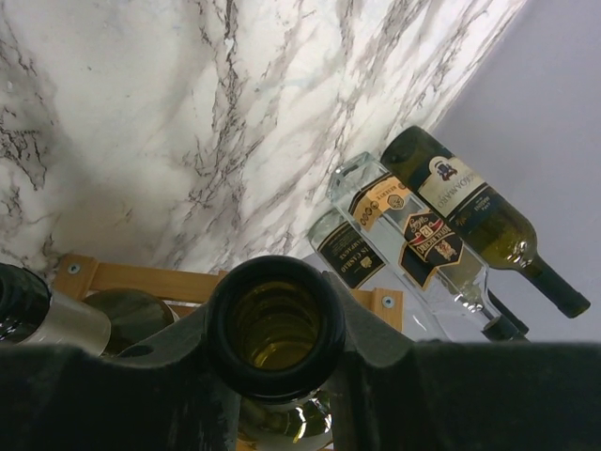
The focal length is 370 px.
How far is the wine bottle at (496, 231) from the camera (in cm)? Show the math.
True size ≈ 29.3 cm
Edge pixels: (397, 137), (582, 312)
Apparent size = sqrt((582 - 397)^2 + (312 - 137)^2) = 255 px
Distance from the camera = focal length * true size / apparent size = 370 * 29.3 / 255 = 42.5 cm
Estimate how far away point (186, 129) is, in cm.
23.3
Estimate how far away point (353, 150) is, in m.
0.424
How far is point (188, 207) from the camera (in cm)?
29.9
